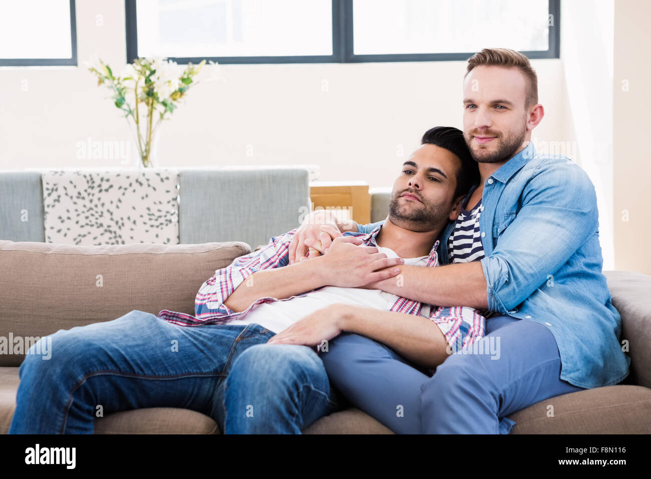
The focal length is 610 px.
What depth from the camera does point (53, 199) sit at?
2.79 m

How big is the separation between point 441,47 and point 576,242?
11.4 ft

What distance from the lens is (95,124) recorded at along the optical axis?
4.50m

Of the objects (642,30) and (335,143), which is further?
(335,143)

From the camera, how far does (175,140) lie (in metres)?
4.51

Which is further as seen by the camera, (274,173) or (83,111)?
(83,111)

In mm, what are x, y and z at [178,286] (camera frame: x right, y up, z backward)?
(-412, -131, -1705)

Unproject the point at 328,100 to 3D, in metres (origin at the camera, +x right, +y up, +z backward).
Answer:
(0.02, 1.02, -4.49)

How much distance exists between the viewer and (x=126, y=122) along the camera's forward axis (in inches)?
178

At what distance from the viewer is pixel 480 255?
1610mm

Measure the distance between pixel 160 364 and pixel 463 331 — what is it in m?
0.67

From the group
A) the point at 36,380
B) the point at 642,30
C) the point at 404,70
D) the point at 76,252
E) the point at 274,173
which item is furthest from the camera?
the point at 404,70

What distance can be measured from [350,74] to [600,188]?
192 cm

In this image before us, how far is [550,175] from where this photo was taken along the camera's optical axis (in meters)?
1.53

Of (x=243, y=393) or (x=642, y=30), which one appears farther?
(x=642, y=30)

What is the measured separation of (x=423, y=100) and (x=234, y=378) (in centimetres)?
366

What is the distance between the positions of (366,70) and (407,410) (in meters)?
3.66

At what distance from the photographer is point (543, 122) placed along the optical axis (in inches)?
175

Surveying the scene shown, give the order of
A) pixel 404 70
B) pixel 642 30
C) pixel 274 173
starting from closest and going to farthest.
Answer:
pixel 274 173 → pixel 642 30 → pixel 404 70

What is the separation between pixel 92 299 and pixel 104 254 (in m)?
0.14

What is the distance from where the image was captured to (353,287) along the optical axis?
5.00ft

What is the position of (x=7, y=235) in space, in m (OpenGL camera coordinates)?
(-1.44, 0.02, -2.76)

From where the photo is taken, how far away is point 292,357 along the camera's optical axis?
1.18 m
